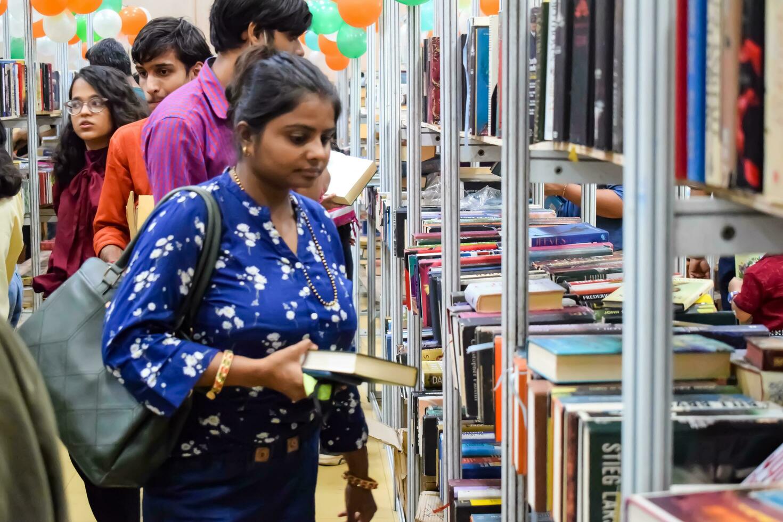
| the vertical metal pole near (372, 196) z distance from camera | 463 cm |
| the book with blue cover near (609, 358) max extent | 24 cm |
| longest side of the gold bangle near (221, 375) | 7 cm |
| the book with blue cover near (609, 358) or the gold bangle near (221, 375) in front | the book with blue cover |
